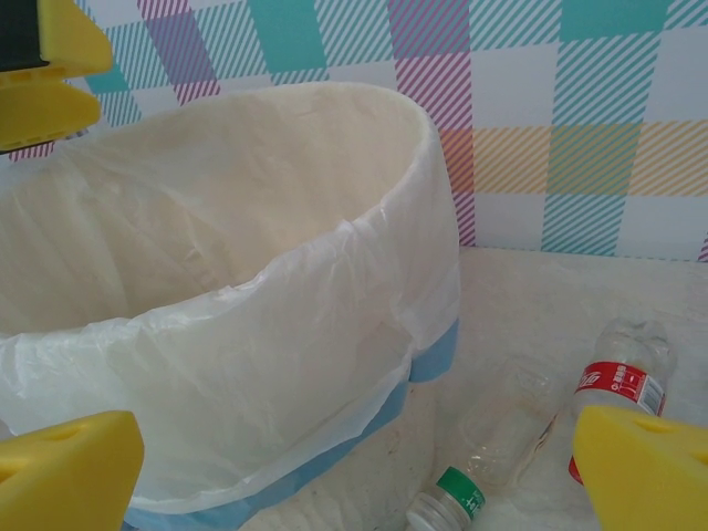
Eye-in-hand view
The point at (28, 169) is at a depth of 28.4 centimeters.
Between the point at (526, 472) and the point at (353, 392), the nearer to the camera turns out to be the point at (353, 392).
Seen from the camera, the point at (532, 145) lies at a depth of 50.9 centimeters.
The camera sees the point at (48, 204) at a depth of 28.6 centimeters.
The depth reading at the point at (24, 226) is 26.9 centimeters.
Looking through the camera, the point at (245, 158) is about 36.5 centimeters away.
